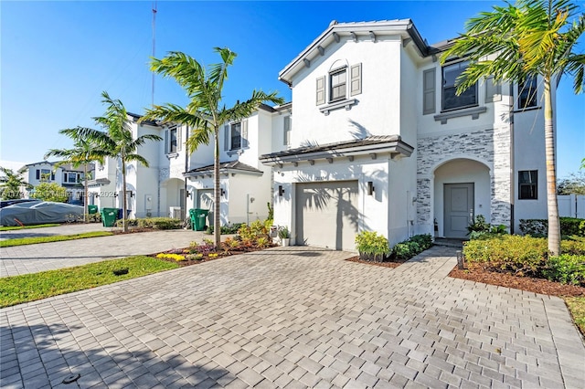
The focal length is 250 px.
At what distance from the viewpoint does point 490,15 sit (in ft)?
19.9

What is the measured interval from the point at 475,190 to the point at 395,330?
9.58m

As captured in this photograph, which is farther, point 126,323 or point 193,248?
point 193,248

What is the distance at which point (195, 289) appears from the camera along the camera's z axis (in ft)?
18.0

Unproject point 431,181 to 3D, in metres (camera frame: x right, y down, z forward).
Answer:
(5.87, -0.56, 10.66)

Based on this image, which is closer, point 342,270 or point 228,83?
point 342,270

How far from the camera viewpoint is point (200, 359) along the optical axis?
304 cm

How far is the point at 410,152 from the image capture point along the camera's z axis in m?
8.41

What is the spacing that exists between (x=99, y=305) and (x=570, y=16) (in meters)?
11.5

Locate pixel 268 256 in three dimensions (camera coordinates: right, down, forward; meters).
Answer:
(-0.81, 2.06, 8.47)

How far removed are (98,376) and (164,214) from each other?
19208 millimetres

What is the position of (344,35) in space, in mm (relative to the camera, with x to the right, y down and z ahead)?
(2063, -6373, 10117)

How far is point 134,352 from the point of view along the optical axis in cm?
320

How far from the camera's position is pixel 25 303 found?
15.5 feet

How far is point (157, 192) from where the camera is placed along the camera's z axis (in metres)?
20.3

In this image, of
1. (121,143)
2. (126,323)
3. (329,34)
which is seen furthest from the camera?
(121,143)

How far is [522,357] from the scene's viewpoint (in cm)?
310

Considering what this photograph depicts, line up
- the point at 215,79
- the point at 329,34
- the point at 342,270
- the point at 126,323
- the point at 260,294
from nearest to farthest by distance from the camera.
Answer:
the point at 126,323 < the point at 260,294 < the point at 342,270 < the point at 215,79 < the point at 329,34

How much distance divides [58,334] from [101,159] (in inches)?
591

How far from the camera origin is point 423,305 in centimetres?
463

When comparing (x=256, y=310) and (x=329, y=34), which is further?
(x=329, y=34)

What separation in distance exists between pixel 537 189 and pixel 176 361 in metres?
11.8

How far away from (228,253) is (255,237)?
2.15 meters
